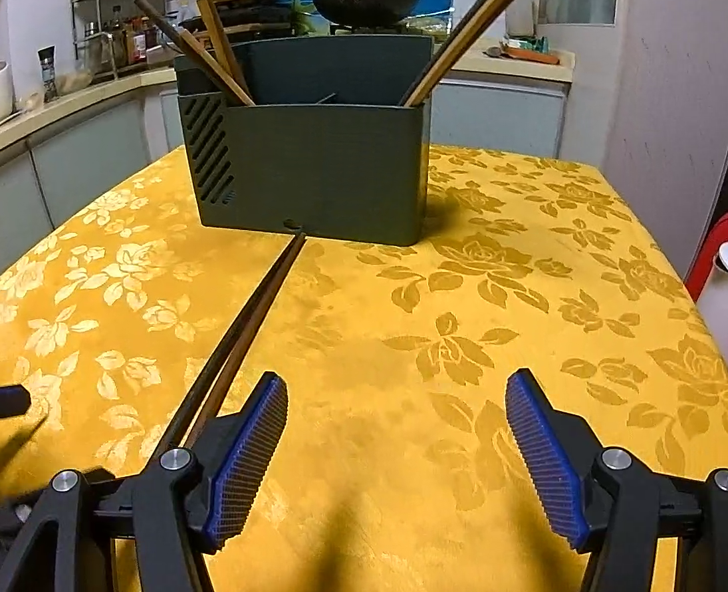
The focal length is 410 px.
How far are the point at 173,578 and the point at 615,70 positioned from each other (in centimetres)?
83.7

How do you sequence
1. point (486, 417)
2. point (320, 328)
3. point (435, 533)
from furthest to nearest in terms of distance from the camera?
point (320, 328) → point (486, 417) → point (435, 533)

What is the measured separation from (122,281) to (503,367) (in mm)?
296

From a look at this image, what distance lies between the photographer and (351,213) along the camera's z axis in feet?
1.064

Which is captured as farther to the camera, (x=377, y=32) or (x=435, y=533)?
(x=377, y=32)

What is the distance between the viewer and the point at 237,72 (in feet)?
0.902

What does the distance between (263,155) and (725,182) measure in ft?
3.115

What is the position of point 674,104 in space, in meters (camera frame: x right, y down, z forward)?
(0.591, -0.364, 0.553)

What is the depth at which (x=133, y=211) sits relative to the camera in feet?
1.350

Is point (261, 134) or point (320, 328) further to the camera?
point (261, 134)

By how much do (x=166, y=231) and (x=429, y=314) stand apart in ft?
0.885

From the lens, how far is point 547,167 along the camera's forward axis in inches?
19.39

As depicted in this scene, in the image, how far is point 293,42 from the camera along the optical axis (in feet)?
0.933

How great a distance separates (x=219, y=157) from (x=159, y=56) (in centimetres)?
126.6

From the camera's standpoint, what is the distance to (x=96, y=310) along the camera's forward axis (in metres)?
0.271

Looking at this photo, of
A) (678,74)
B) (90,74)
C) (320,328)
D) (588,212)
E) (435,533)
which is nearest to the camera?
(435,533)

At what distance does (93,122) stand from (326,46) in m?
0.927

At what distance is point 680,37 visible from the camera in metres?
0.470

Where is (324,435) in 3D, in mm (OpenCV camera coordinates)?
(-20, 68, 191)

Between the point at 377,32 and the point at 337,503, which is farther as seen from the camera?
the point at 377,32

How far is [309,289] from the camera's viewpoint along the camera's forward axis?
11.32 inches

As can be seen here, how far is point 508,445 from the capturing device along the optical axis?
0.591ft

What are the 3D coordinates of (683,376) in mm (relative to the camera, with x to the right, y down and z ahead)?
(202, 54, 199)
